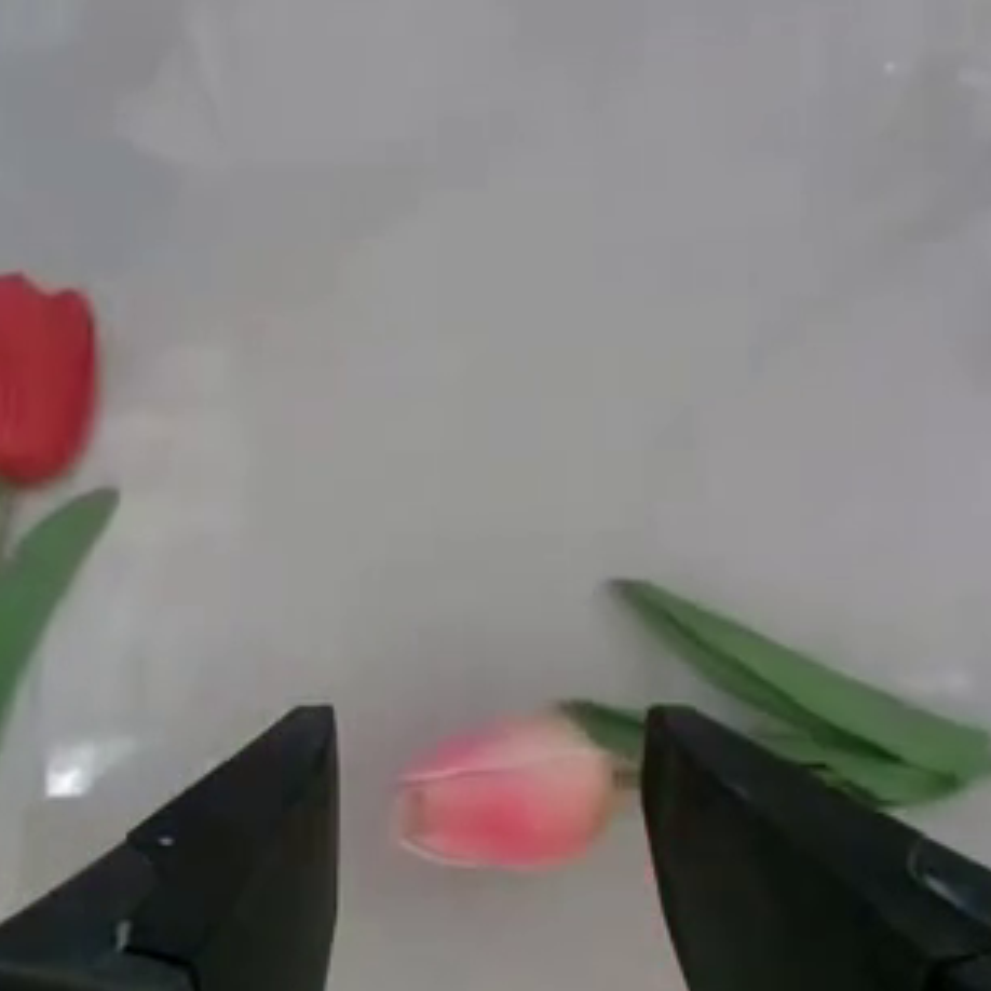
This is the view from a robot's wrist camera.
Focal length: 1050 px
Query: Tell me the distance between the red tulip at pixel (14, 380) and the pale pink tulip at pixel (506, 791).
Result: About 13.5 centimetres.
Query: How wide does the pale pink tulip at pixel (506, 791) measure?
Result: About 3.0 centimetres.
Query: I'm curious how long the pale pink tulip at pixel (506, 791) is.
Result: About 4.6 centimetres.
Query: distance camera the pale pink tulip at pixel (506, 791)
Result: About 21.3 centimetres.
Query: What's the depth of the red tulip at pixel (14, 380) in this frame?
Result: About 22.3 centimetres.
